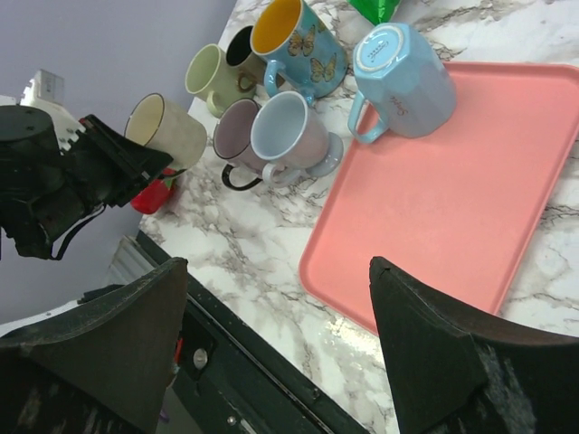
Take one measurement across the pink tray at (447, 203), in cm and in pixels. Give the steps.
True size ~ 22.1 cm
Opposite edges: (351, 144), (534, 226)
Size in pixels = sqrt((534 - 351)**2 + (226 - 144)**2) = 201 px
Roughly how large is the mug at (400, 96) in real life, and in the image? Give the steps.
True size ~ 11.8 cm
Opposite edges: (392, 23), (405, 136)
Size in pixels = sqrt((405 - 392)**2 + (136 - 23)**2) = 114 px
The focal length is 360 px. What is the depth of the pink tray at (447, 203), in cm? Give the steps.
Distance = focal length * true size / size in pixels = 360 * 22.1 / 201 = 39.6 cm
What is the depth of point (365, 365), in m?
0.379
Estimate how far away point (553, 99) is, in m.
0.329
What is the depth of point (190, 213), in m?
0.644
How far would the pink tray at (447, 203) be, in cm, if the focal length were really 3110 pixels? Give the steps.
Distance = focal length * true size / size in pixels = 3110 * 22.1 / 201 = 341.9 cm
